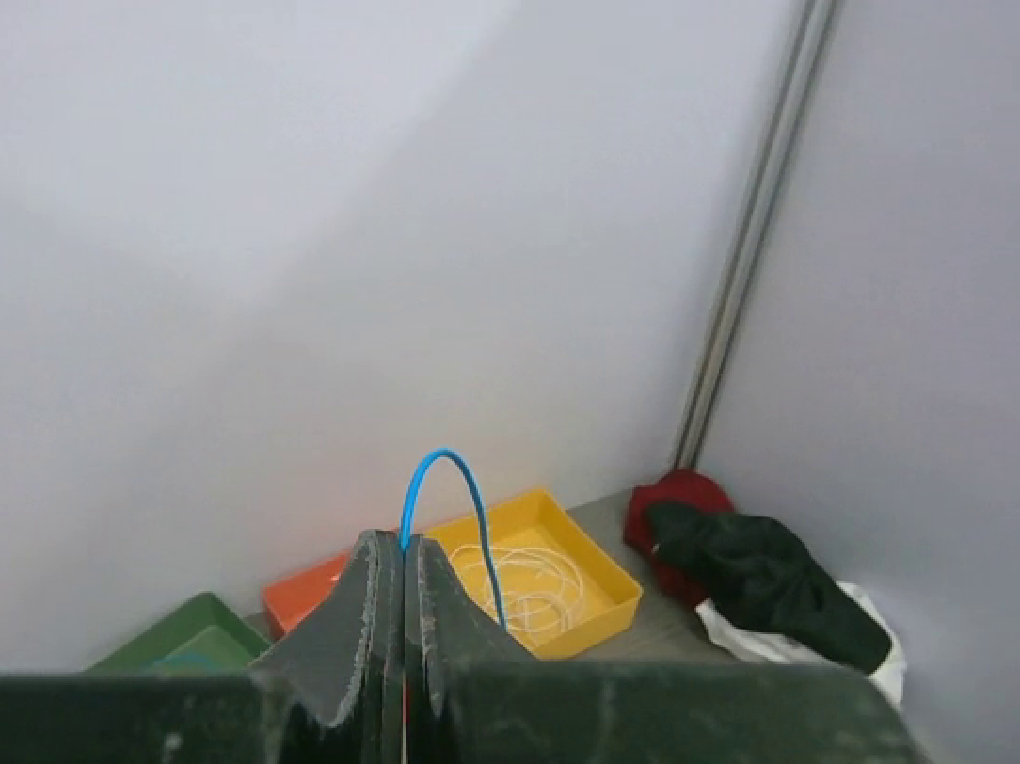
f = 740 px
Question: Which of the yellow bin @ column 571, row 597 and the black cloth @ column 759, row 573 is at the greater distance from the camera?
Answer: I'd go with the yellow bin.

